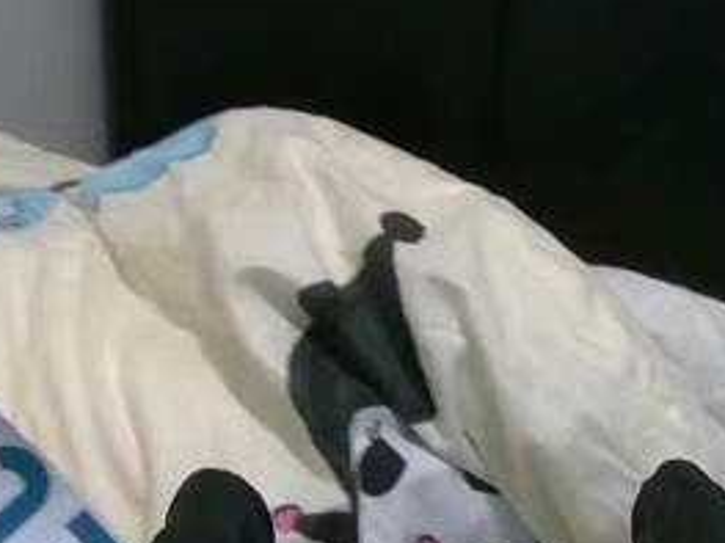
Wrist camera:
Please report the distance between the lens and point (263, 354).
0.386 metres

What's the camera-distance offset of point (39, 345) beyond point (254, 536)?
0.320 metres

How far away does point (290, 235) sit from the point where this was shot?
0.415 metres

